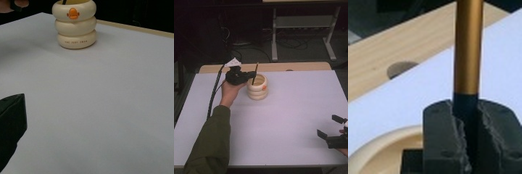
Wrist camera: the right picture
| farthest of the spot at pixel (x=433, y=161) and the spot at pixel (x=394, y=8) | The spot at pixel (x=394, y=8) |
| distance camera to the spot at pixel (x=389, y=173) | 0.166 metres |
| the spot at pixel (x=407, y=57) or the spot at pixel (x=382, y=15) nearer camera | The spot at pixel (x=407, y=57) |
| Euclidean the spot at pixel (x=433, y=161)–the spot at pixel (x=394, y=8) | 1.565 metres |
| distance between the spot at pixel (x=389, y=173) and the spot at pixel (x=382, y=15) | 1.860 metres |
